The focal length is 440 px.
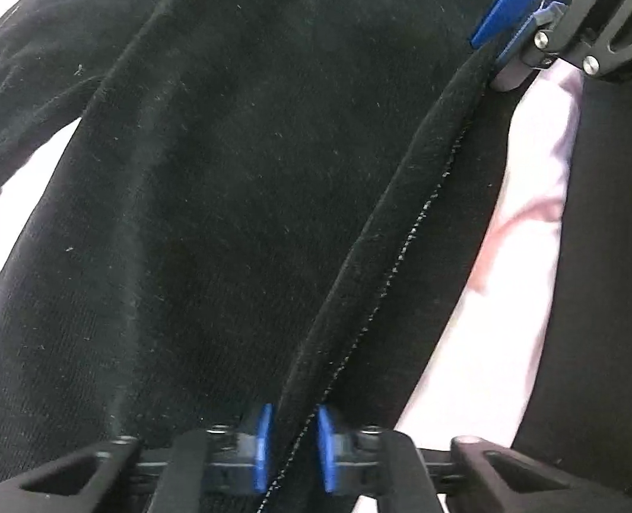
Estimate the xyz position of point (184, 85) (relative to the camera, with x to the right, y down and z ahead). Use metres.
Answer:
(-0.061, -0.083, 0.195)

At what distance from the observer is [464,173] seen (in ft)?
0.64

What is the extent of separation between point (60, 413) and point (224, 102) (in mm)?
158

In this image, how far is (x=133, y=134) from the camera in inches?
7.49

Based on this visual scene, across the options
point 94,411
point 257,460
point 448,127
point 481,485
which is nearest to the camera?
point 481,485

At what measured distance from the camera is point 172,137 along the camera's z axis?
0.618 feet

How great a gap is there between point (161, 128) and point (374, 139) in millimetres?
97

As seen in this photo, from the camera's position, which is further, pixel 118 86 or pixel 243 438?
pixel 118 86

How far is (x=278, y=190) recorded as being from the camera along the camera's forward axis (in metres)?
0.19

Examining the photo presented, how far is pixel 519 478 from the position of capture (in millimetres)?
79

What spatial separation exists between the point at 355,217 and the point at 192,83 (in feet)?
0.33

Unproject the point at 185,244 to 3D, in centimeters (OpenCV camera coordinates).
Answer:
(-5.4, -0.6, 17.8)

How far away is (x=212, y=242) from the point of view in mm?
180

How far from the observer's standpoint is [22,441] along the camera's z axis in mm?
148

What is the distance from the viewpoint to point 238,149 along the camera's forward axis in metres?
0.19

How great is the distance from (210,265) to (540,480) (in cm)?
14.3

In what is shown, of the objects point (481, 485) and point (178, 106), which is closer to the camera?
point (481, 485)
